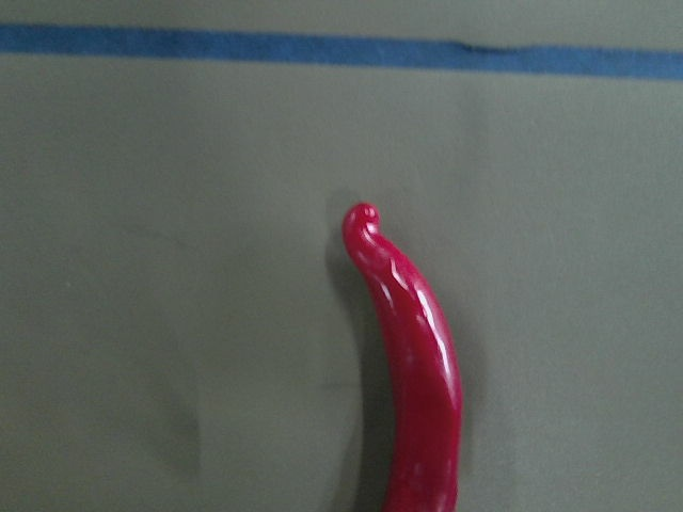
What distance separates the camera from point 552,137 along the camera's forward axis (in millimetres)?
169

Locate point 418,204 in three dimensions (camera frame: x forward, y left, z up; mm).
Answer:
(168, -26, 19)

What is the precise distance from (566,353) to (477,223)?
5.5cm

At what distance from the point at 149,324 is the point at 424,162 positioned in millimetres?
108

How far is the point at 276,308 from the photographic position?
0.169m

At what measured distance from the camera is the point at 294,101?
16.6 cm

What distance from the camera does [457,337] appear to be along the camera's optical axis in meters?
0.171

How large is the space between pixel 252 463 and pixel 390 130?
0.404 ft

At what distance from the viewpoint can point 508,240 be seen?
170 mm

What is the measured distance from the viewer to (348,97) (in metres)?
0.166

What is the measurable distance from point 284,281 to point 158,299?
0.140 feet

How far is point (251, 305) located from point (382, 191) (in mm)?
59

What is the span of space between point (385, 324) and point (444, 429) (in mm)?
37

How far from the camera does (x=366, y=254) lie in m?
0.159

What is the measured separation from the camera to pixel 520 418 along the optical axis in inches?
6.83

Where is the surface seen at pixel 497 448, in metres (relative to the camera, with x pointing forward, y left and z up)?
(0.174, -0.055, -0.067)

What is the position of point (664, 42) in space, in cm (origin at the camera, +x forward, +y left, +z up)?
(16.8, -11.0, 7.4)

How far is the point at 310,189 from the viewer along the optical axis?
16.7cm
